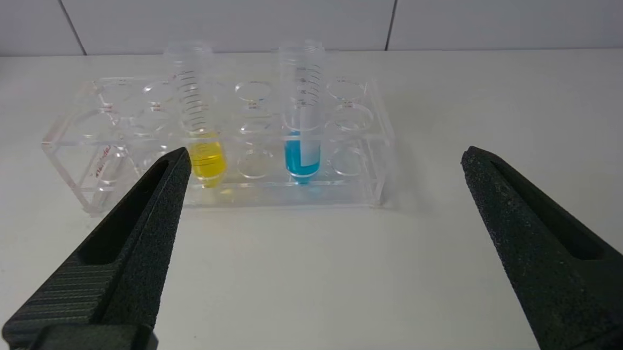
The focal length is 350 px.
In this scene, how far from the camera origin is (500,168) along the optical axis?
0.345 ft

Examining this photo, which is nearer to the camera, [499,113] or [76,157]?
[76,157]

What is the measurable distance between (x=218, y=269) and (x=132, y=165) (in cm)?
13.2

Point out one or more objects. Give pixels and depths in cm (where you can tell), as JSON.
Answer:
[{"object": "clear rack", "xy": [379, 139]}, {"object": "yellow tube", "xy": [203, 139], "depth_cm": 24.7}]

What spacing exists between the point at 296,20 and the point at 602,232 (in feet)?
1.254

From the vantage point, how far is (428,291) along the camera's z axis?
0.252 metres

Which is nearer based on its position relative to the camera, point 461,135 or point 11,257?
point 11,257

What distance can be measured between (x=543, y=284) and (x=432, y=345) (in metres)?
0.172

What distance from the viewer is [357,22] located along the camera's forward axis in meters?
0.437

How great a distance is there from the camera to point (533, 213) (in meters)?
0.088

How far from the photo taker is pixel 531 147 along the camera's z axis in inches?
14.14

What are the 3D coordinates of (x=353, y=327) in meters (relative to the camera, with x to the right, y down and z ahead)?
(0.028, 0.102, 0.232)

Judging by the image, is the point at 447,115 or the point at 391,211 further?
the point at 447,115

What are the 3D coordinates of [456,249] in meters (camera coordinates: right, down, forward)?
(0.114, 0.059, 0.276)

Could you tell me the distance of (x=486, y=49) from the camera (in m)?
0.484

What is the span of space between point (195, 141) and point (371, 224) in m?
0.153

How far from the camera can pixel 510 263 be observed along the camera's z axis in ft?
0.309

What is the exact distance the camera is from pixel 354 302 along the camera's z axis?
0.798 feet
